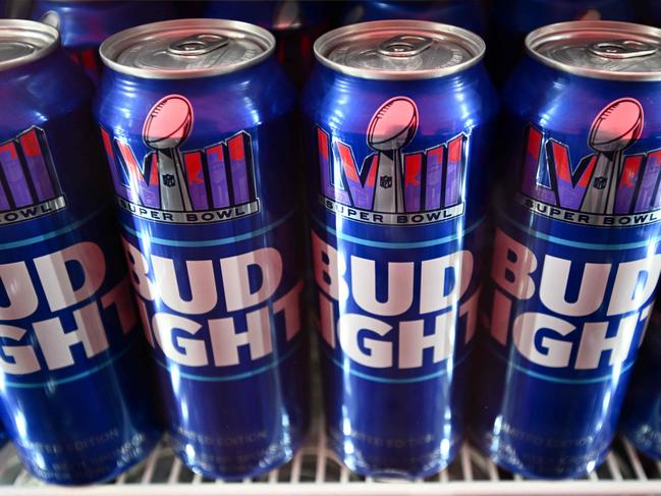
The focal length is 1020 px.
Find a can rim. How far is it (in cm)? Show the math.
Position in the image: (162, 26)
Edges: (99, 53), (274, 43)
Apparent size = √((274 - 99)² + (53 - 43)²) = 175 px
Physical size ≈ 6.3 cm
Distance from the camera = focal length · physical size / apparent size = 1020 · 6.3 / 175 = 36.7 cm
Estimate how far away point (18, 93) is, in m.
0.347
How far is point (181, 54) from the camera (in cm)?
36.5
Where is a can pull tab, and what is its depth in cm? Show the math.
Position in the image: (622, 49)
Edges: (589, 49), (658, 49)
Apparent size = 658 - 589 = 69 px
Physical size ≈ 2.5 cm
Distance from the camera = focal length · physical size / apparent size = 1020 · 2.5 / 69 = 37.0 cm
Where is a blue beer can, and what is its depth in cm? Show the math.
Position in the image: (210, 235)
Edges: (185, 19), (246, 476)
Apparent size = √((246 - 185)² + (476 - 19)²) = 461 px
Physical size ≈ 16.6 cm
Distance from the camera = focal length · physical size / apparent size = 1020 · 16.6 / 461 = 36.7 cm
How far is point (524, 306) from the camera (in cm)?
38.7
